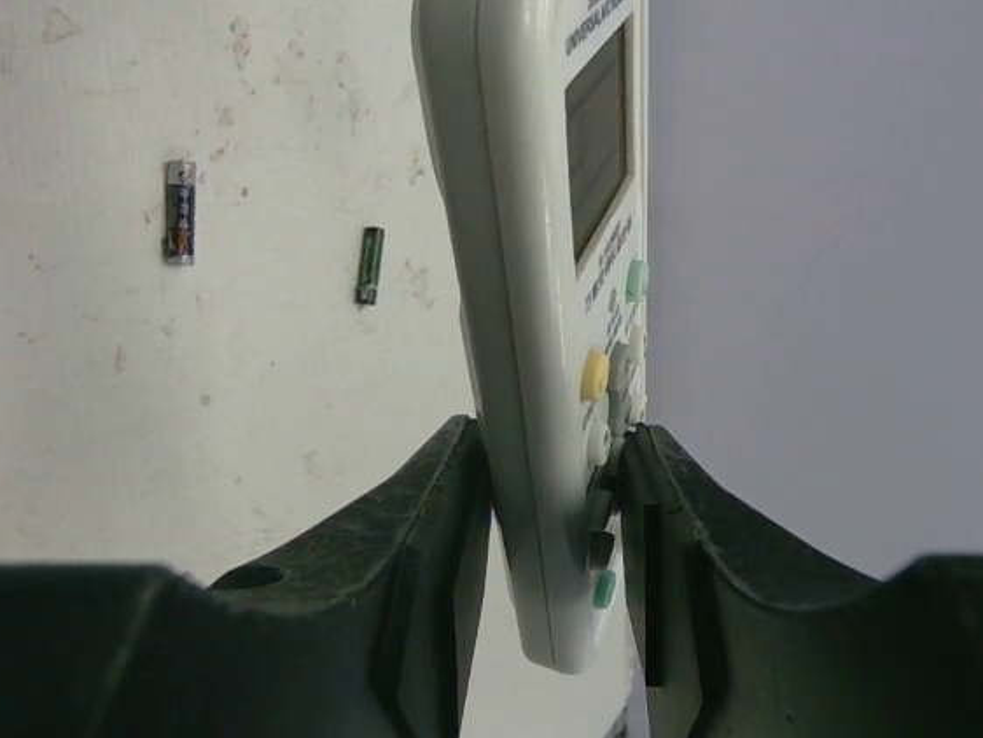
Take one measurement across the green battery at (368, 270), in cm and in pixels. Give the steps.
Real size: about 4.4 cm
Opposite edges: (365, 305), (374, 225)
Size in the image = sqrt((374 - 365)^2 + (305 - 225)^2) = 81 px
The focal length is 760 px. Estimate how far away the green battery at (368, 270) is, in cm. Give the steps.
Distance = focal length * real size / size in the image = 760 * 4.4 / 81 = 41.3 cm
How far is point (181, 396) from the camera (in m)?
0.320
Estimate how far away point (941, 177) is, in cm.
66.9
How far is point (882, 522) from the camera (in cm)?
73.5
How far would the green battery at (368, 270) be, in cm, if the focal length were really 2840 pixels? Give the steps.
Distance = focal length * real size / size in the image = 2840 * 4.4 / 81 = 154.3 cm
